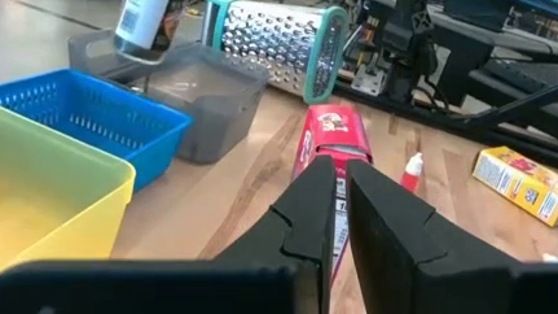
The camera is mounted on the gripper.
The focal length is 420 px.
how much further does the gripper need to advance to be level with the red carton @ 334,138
6.6 inches
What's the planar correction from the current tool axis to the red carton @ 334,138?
0.4 inches right and 2.7 inches down
